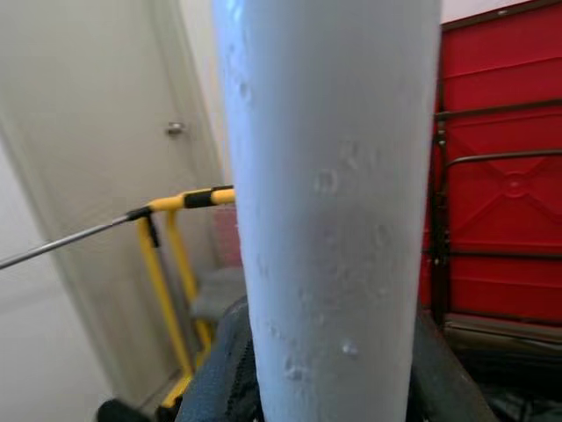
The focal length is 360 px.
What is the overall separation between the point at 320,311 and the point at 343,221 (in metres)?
0.015

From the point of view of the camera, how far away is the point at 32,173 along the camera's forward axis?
0.879 metres

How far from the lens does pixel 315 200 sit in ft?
0.161

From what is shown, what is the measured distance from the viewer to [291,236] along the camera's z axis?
52 millimetres

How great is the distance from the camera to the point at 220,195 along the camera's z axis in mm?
931

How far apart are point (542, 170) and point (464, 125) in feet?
0.671

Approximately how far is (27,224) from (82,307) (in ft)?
0.845

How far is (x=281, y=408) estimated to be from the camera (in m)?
0.061

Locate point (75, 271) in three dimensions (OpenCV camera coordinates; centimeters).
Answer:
(-55.2, 16.7, 94.4)

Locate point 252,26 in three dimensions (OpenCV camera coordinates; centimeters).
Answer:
(-0.4, -2.3, 4.5)

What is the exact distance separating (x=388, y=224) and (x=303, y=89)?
2.2cm

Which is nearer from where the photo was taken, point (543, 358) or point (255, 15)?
point (255, 15)

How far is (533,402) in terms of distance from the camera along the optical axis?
765 millimetres

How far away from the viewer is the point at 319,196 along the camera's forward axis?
0.161 ft

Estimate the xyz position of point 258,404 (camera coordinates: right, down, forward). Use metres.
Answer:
(-0.004, 0.035, 0.064)

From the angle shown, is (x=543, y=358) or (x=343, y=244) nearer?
(x=343, y=244)

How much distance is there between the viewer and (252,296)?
0.197ft

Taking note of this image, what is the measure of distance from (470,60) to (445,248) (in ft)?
1.595

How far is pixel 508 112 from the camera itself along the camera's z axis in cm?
83.9

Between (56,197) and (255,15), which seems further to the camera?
(56,197)
